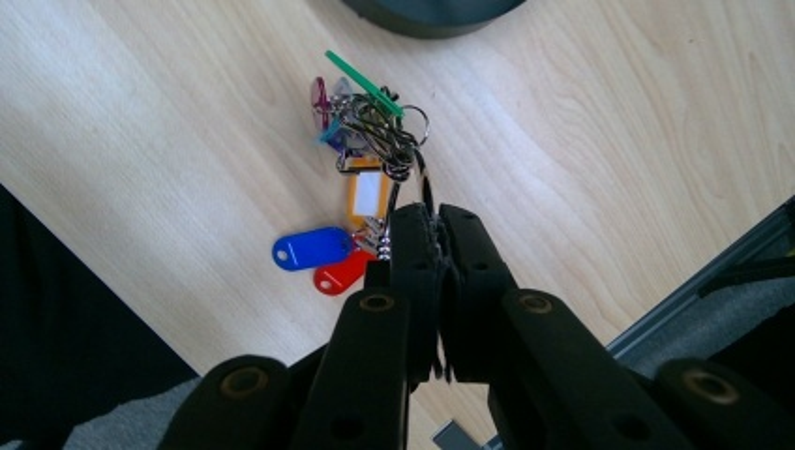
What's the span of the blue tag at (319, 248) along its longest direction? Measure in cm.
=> That's around 5 centimeters.
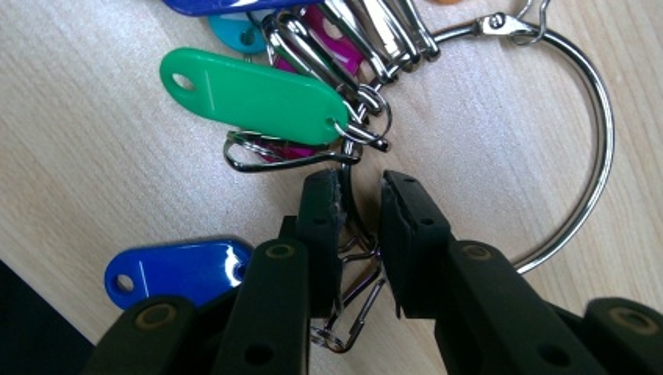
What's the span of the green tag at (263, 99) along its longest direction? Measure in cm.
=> That's around 5 centimeters.
